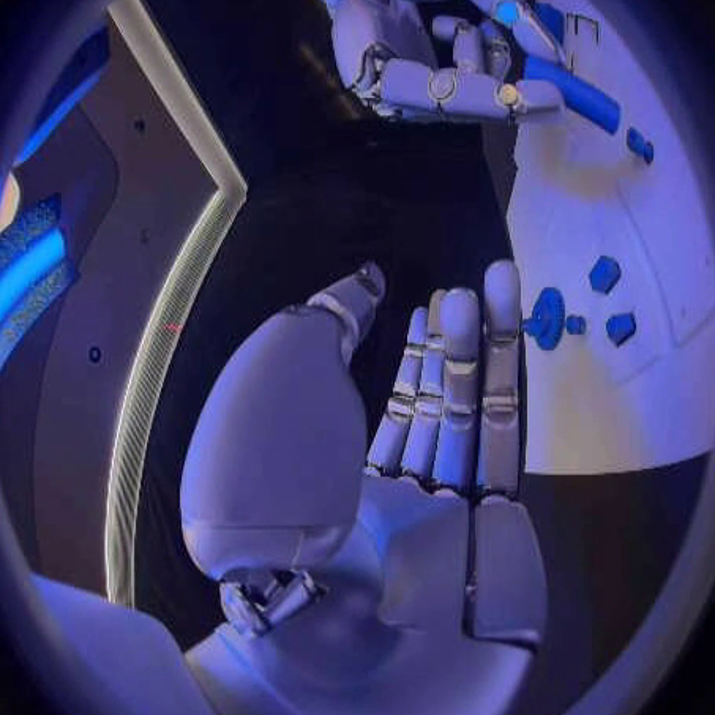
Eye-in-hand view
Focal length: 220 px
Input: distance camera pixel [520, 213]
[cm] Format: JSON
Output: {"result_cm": 26.0}
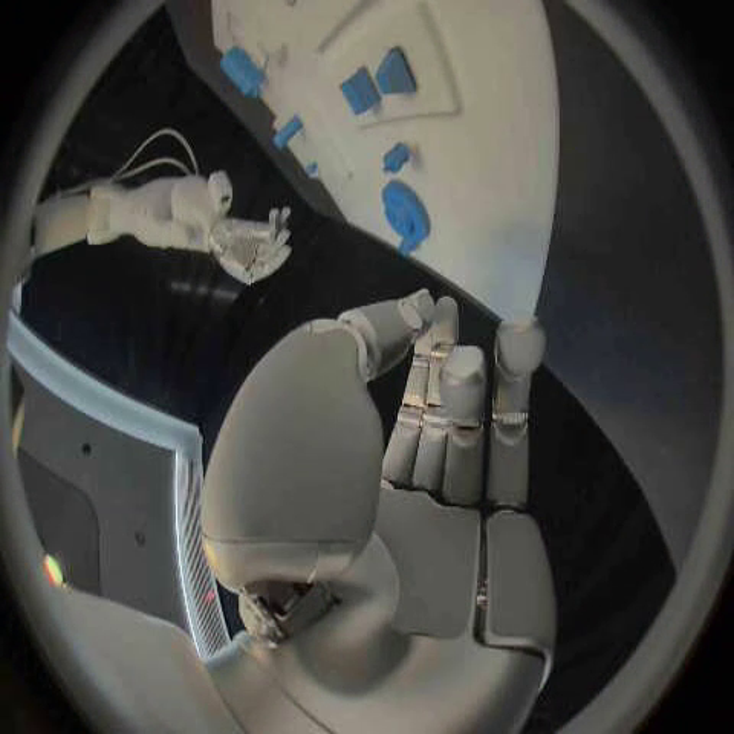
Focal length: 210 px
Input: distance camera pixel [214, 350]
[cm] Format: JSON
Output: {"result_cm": 114.1}
